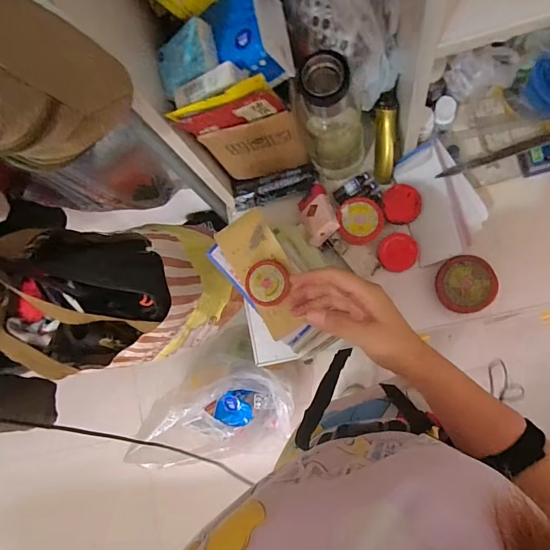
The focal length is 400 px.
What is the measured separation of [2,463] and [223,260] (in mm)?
660

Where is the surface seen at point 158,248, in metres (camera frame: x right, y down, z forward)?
(-0.163, -0.031, 0.614)

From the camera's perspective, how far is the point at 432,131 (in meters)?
0.64

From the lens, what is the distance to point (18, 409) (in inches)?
32.64

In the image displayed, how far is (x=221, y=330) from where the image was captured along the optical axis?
132.0cm

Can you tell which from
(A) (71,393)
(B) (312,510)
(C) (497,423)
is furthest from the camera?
(A) (71,393)

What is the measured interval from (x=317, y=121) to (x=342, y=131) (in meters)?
0.05

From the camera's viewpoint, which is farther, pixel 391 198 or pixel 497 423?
pixel 391 198

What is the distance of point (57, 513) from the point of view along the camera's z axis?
3.070 feet

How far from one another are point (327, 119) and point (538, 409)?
3.697 feet

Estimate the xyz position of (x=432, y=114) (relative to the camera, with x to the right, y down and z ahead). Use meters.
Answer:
(0.242, -0.234, 0.621)

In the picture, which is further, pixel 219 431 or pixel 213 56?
pixel 219 431

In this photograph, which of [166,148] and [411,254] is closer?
[166,148]

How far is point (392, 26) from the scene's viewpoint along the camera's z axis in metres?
0.52

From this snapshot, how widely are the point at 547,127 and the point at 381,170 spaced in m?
0.25

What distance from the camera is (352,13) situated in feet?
1.62

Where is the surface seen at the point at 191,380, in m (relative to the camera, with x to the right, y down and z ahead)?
(-0.259, 0.347, 1.280)

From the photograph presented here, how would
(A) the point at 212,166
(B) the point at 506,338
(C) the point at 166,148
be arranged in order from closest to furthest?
(C) the point at 166,148
(A) the point at 212,166
(B) the point at 506,338

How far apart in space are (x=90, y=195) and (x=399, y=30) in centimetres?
54.5

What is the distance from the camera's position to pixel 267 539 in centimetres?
20.3

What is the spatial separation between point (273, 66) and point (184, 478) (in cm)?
111.3

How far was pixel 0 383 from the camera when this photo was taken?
2.587 ft

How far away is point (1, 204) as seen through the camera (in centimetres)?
64.2
